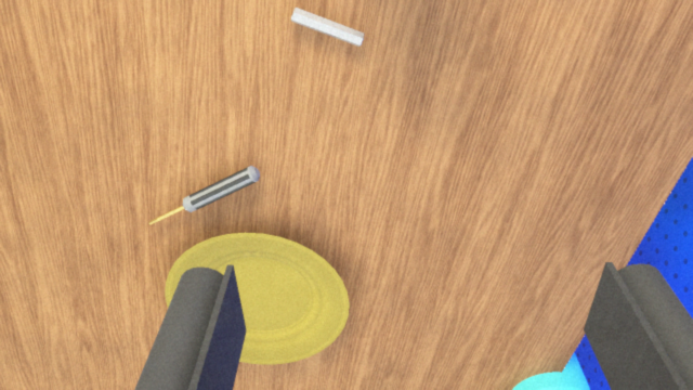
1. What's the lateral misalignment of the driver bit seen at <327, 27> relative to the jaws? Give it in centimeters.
Left 3.2 cm
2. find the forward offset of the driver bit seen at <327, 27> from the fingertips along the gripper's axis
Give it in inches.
10.9 in
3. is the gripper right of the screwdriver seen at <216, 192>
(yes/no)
Yes
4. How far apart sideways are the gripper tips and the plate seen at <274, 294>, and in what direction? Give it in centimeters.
Left 8.8 cm
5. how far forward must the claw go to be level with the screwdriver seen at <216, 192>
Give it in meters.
0.271 m
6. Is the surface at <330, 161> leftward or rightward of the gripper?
Left
